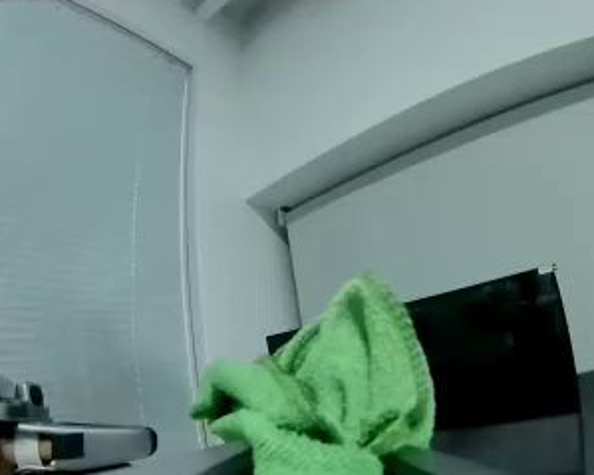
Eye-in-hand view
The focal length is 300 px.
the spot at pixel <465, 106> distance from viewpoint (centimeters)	81.3
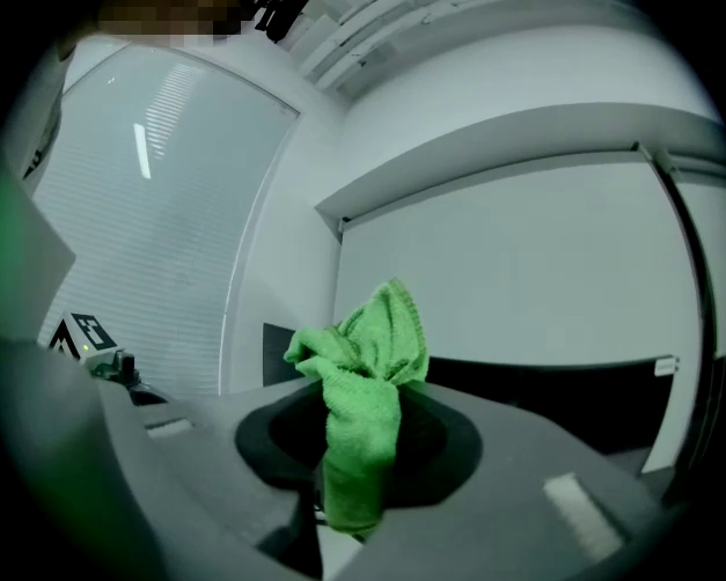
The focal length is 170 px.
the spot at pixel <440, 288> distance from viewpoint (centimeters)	49.0
